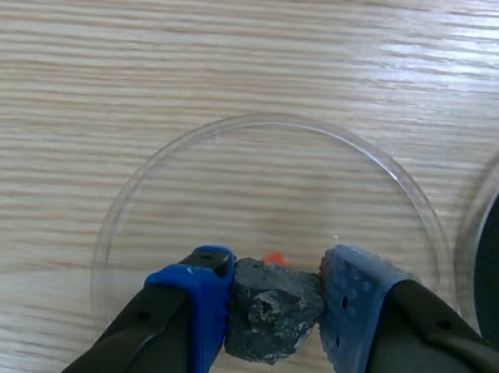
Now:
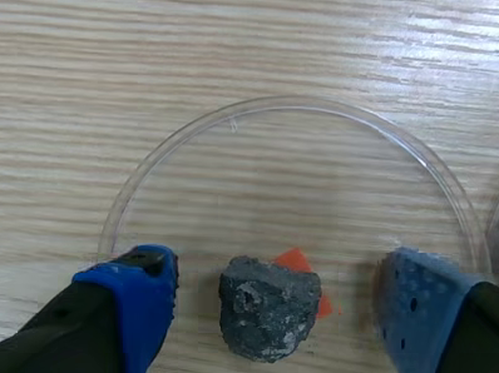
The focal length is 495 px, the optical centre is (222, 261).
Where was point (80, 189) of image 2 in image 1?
[84, 203]
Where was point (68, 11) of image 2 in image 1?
[72, 41]
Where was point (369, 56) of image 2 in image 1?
[348, 79]
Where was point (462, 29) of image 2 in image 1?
[431, 54]
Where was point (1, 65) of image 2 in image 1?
[11, 90]
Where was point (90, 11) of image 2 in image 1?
[93, 41]
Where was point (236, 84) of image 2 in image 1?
[226, 105]
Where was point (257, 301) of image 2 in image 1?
moved
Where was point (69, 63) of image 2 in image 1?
[73, 87]
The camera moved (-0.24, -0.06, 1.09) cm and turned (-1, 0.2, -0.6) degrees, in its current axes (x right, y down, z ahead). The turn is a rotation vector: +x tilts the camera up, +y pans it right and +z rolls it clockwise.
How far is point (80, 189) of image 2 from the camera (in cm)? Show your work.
Match in image 1: (84, 203)
Lens distortion: small
Corrected for the turn = (84, 203) rotated by (1, -0.2, 0.6) degrees = (82, 193)
Shift in y = 193 − 189 = 4 px, too small to triangulate
Estimated depth ≈ 13.3 cm
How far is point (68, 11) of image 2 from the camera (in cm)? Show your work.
Match in image 1: (72, 41)
Lens distortion: small
Corrected for the turn = (72, 41) rotated by (1, -0.2, 0.6) degrees = (71, 29)
Shift in y = 29 − 11 = 18 px
Pixels from centre = 29 − 261 = -232 px
Depth = (focal length × move down − pixels from centre × move ahead) ÷ shift = (495 × (-0.06) − (-232) × 1.09) ÷ 18 = (-29.7 − (-252.88)) ÷ 18 = 223.18 ÷ 18 = 12.4 cm
